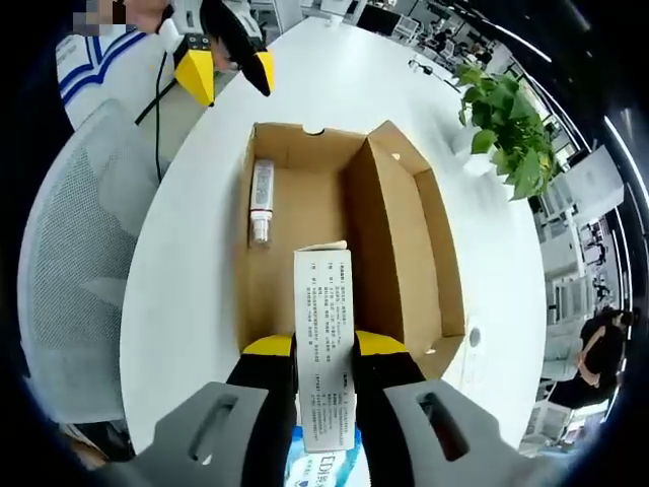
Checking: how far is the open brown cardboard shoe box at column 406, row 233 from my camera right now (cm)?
It's roughly 24.9 cm from the lens.
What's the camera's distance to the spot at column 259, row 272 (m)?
Close to 0.249 m.
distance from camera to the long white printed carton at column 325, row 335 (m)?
Roughly 0.090 m.
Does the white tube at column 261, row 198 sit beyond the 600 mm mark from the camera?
No
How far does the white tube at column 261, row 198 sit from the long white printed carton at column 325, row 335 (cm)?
20.4 cm
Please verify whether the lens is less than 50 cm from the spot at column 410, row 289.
Yes
